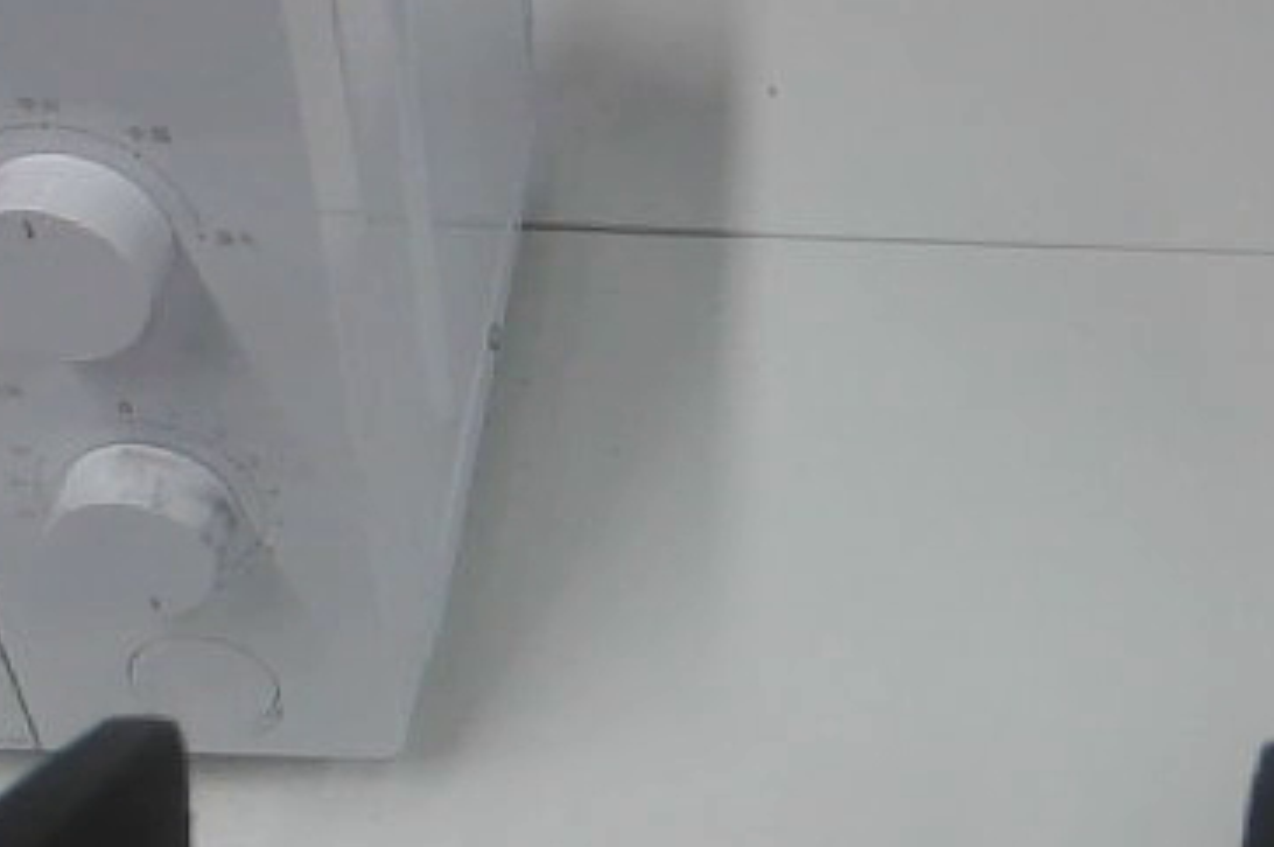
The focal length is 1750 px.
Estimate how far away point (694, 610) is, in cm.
49.6
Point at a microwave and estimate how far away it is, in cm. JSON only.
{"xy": [75, 120], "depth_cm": 31.5}
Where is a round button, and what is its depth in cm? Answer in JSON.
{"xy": [68, 250], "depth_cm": 31.6}
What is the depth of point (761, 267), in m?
0.611
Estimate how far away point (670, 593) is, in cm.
50.0
